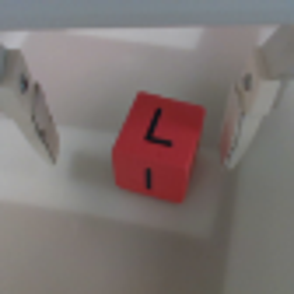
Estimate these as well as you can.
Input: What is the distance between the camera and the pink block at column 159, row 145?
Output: 15.8 centimetres
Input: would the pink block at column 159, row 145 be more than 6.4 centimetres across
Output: no
